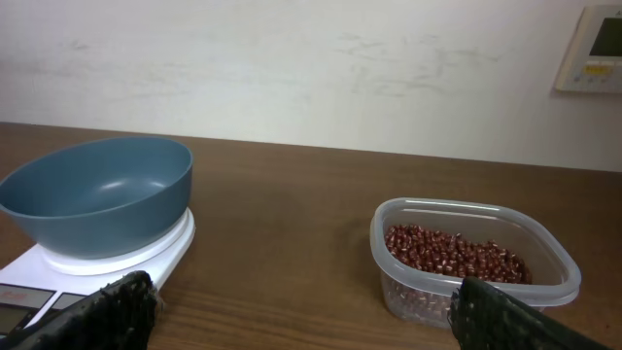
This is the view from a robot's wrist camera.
Relative to the end effector, the blue bowl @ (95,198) falls on the left.
The distance from the fingertips to the scale @ (49,280) is 12 inches.
The distance from the camera to the blue bowl is 15 inches.
